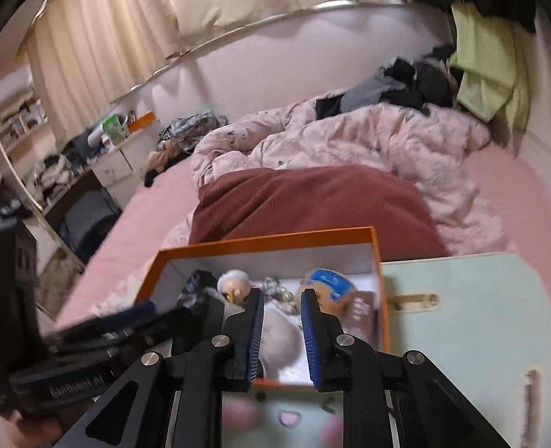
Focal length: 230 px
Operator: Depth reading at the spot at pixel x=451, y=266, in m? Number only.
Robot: 0.182
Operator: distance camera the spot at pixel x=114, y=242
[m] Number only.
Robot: 0.805
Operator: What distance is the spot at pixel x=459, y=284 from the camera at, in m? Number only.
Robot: 0.166
